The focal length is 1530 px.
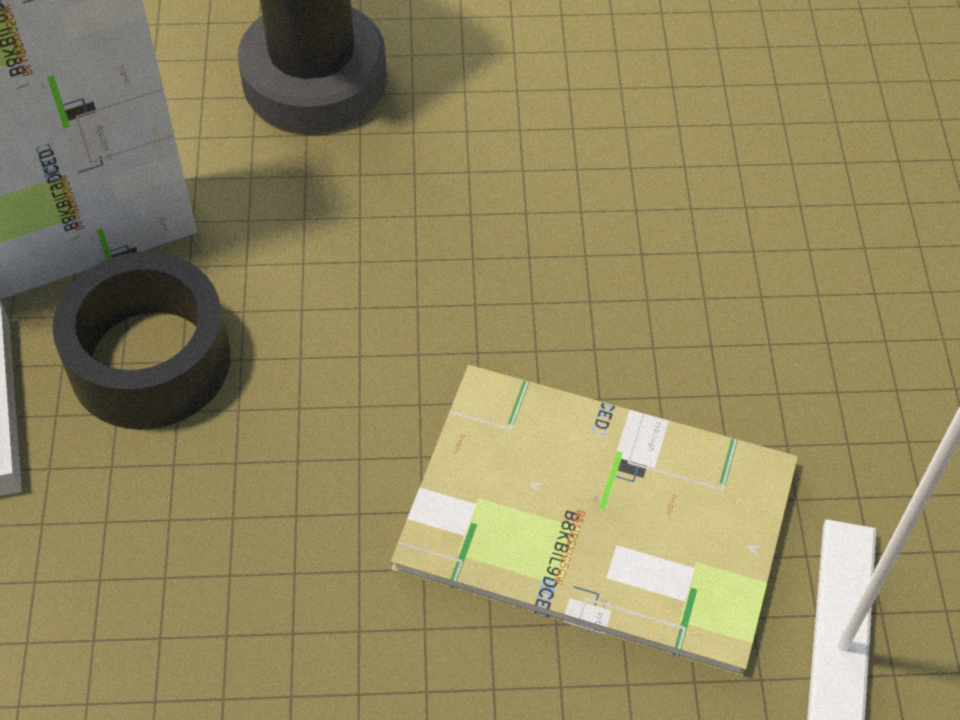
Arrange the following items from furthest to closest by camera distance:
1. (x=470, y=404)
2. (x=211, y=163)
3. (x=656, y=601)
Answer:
(x=211, y=163)
(x=470, y=404)
(x=656, y=601)

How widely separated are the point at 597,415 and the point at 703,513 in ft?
0.300

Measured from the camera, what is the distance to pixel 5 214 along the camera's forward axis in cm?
95.4

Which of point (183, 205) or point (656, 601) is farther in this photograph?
point (183, 205)

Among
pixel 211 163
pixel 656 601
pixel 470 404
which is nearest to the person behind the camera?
pixel 656 601

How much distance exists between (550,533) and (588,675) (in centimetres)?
8.7

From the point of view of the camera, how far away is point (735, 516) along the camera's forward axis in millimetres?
917

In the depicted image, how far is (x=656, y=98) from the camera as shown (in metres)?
1.118

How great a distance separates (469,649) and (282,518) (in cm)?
14.1

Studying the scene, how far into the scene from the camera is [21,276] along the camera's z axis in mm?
1004

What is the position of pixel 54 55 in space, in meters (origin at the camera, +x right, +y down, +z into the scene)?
(-0.242, -0.174, 0.871)

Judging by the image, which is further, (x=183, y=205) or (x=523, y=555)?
(x=183, y=205)

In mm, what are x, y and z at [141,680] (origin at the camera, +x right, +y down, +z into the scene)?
(-193, 182, 870)

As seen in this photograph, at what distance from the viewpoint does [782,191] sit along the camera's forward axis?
3.514 feet

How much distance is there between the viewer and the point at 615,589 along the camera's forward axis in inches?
35.04

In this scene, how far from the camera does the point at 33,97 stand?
88.9 cm

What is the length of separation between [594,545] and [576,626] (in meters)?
0.049

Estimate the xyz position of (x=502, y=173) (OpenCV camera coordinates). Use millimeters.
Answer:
(16, -131, 1078)

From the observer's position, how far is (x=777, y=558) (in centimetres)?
91.5

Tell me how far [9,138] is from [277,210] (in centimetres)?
20.7

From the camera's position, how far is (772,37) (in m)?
1.153

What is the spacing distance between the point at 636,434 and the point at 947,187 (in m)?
0.313

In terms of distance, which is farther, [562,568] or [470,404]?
[470,404]
